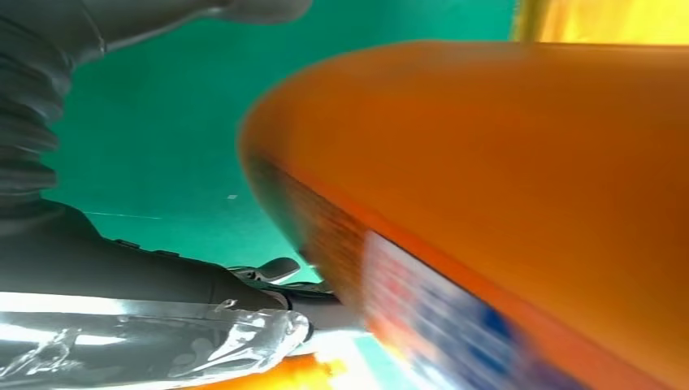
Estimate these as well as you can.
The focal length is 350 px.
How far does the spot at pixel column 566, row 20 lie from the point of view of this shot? 13.5 cm.
